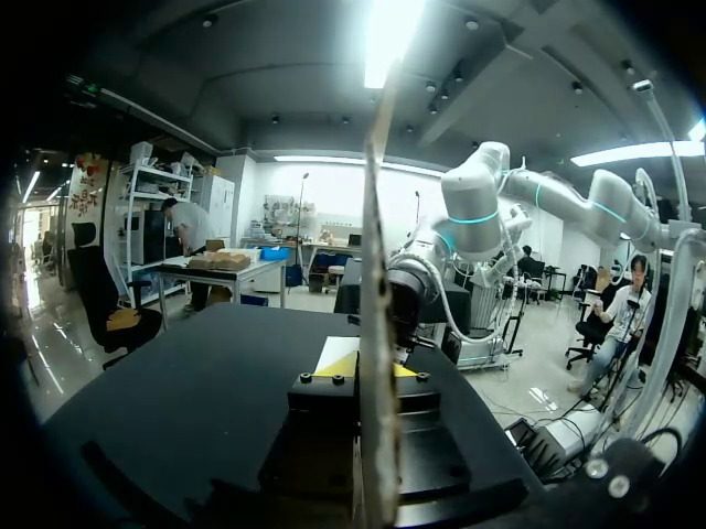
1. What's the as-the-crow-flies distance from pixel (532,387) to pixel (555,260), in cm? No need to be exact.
430 cm
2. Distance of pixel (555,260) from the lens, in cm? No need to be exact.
404 cm
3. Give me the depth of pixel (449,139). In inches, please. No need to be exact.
159 in
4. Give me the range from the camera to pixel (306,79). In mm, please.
2441 mm
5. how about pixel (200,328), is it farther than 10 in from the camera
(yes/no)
yes
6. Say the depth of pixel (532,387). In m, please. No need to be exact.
1.33 m
